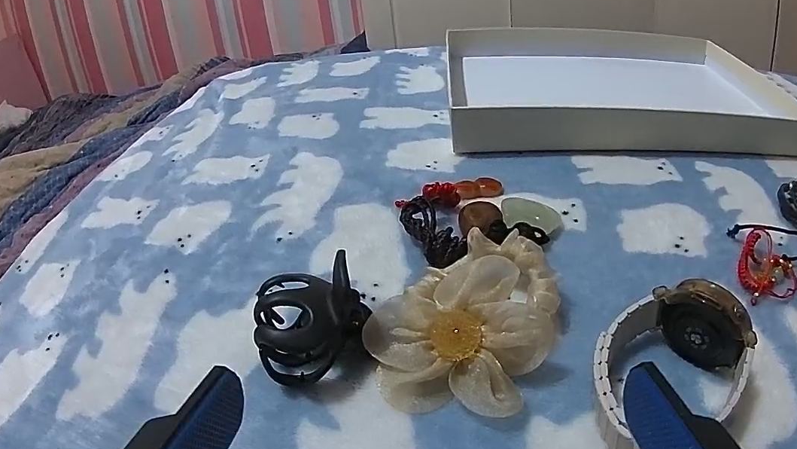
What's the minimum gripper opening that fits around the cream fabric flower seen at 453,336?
7 cm
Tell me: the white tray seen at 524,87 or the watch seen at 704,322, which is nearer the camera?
The watch
